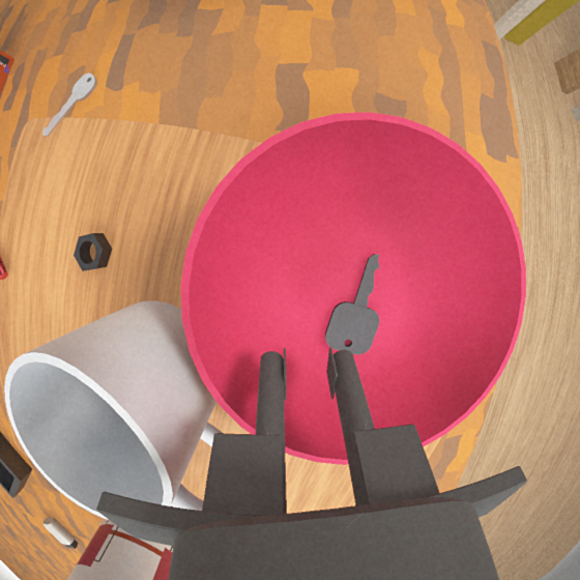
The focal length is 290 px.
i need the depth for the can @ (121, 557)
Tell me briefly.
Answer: The depth is 0.108 metres.
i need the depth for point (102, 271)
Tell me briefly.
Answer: The depth is 0.140 metres.
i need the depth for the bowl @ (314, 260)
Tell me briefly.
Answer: The depth is 0.135 metres.
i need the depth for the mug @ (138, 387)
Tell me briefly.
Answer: The depth is 0.076 metres.
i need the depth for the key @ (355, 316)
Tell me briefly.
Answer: The depth is 0.136 metres.
